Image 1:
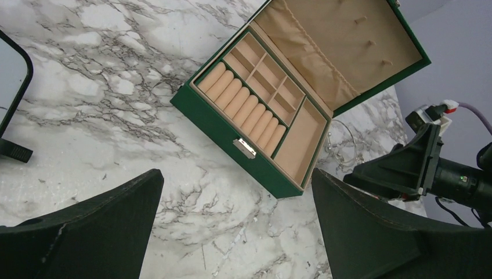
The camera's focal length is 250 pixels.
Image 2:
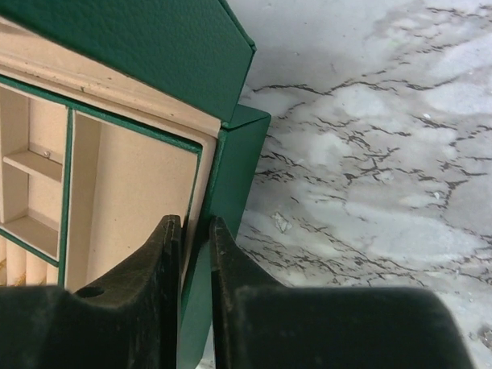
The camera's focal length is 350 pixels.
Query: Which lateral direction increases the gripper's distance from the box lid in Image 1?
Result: left
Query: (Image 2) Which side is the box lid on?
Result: left
